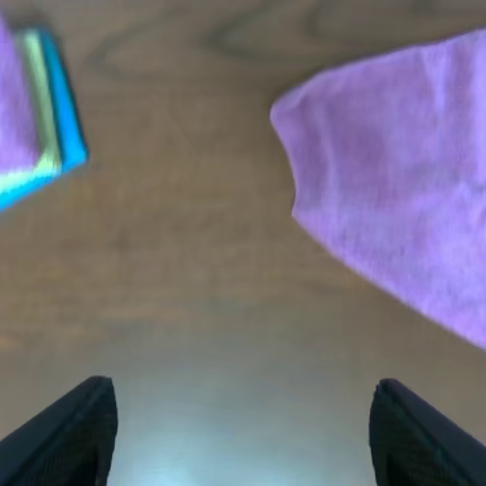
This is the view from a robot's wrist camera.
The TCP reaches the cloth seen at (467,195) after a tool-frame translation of 7.7 in right, 2.1 in down and 11.1 in forward.
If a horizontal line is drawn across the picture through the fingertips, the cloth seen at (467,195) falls above it.
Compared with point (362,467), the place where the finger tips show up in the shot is higher.
